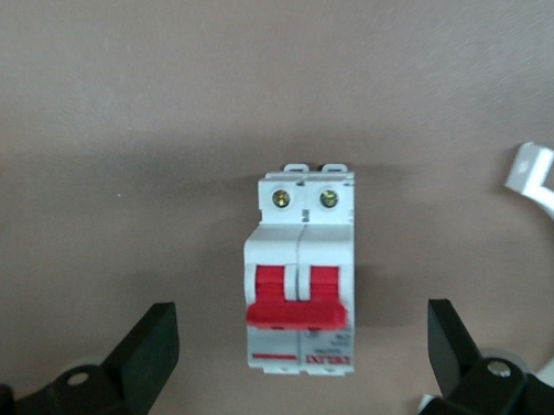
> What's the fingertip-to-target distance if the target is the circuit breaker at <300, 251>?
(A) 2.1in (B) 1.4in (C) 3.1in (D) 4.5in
B
